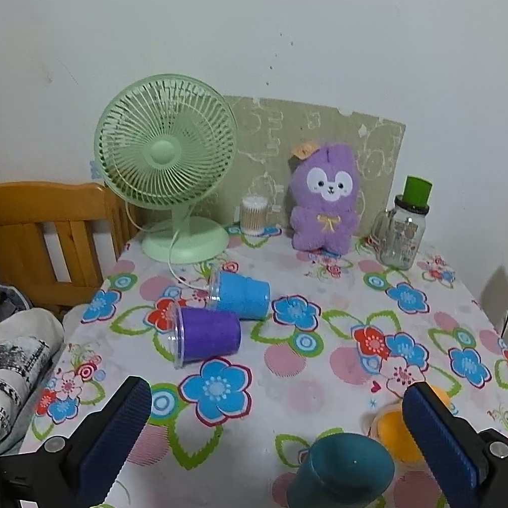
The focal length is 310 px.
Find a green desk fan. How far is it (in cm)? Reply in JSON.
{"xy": [166, 132], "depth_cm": 36.6}
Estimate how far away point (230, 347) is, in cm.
36.4
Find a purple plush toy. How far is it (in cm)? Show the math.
Position in the image: (326, 184)
Opposite edges: (293, 198), (356, 199)
Size in the image = √((356 - 293)² + (199 - 198)²) = 63 px
Actual size ≈ 12.5 cm
Distance from the camera = focal length · actual size / size in the image = 310 · 12.5 / 63 = 61.5 cm
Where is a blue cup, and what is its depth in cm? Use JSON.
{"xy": [348, 470], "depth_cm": 17.5}
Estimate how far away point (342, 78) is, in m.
0.503
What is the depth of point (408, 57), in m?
0.463
